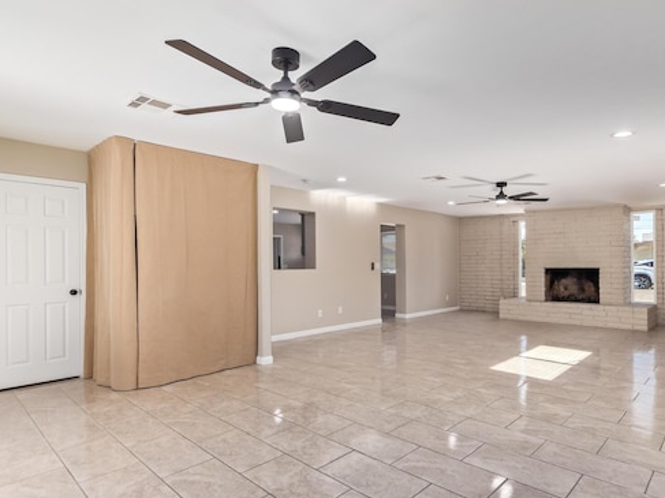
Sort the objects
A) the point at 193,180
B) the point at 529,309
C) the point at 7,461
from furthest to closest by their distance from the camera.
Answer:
1. the point at 529,309
2. the point at 193,180
3. the point at 7,461

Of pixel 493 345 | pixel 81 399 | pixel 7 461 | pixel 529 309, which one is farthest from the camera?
pixel 529 309

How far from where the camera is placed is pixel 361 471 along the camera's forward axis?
8.20 feet

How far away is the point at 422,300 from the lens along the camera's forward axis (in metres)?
9.53

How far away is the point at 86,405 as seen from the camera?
3.81 metres

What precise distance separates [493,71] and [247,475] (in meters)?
2.86

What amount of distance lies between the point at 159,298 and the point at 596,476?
3.97m

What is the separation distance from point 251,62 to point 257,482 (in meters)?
2.45

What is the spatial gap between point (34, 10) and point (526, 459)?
365cm

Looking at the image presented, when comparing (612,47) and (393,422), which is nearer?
(612,47)

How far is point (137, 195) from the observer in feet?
14.2

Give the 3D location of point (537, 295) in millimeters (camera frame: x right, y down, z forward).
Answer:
(4490, 1024, 9027)

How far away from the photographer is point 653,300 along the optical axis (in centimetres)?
841

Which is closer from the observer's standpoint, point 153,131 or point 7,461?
point 7,461

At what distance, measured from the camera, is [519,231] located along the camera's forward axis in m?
9.96

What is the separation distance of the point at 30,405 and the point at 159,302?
53.1 inches

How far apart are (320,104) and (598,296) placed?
8.25 meters

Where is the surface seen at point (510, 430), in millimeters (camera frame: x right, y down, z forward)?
(1317, 1347, 3033)

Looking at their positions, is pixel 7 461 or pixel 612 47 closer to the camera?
pixel 612 47

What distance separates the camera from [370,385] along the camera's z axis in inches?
168

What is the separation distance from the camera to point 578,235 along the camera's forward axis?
8.57 meters

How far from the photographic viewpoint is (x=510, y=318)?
29.2 ft

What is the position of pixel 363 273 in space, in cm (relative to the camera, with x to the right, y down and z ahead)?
(63, 49, 824)
